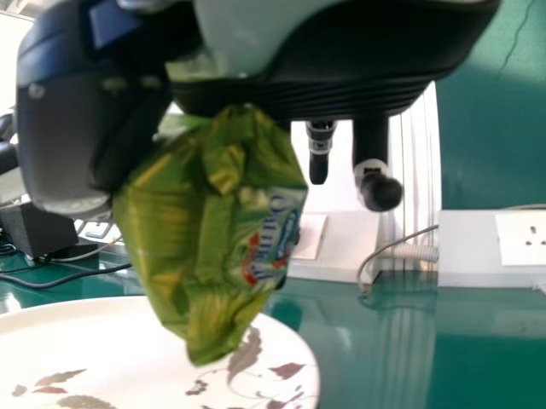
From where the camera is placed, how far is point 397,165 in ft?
1.803

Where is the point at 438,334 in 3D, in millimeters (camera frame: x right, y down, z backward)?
(140, 124, -274)

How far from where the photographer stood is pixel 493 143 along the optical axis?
1.538ft

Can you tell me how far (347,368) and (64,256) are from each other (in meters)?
0.674

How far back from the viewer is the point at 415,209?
0.536 metres

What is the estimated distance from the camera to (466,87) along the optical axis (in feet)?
1.593

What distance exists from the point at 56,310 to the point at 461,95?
0.657 metres

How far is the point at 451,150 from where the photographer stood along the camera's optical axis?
50.4cm

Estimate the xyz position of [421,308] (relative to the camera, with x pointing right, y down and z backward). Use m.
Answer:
(0.150, 0.119, -0.342)

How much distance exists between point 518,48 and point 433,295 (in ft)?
1.461

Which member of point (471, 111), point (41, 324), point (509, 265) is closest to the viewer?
point (41, 324)

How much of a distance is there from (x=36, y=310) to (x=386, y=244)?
1.565 feet

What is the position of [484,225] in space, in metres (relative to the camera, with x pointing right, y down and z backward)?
(0.292, 0.031, -0.437)

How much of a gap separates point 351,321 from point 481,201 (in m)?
0.322

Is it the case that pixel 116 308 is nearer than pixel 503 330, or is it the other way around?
pixel 503 330

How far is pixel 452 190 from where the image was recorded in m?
0.505

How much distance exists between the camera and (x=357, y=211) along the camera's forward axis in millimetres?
566

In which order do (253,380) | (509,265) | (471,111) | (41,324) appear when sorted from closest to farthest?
1. (253,380)
2. (41,324)
3. (509,265)
4. (471,111)

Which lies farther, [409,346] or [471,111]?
[471,111]

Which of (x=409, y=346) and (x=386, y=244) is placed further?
(x=386, y=244)

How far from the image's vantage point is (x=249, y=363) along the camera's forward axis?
0.223 meters

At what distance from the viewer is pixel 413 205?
0.537 metres

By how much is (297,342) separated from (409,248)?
322 millimetres
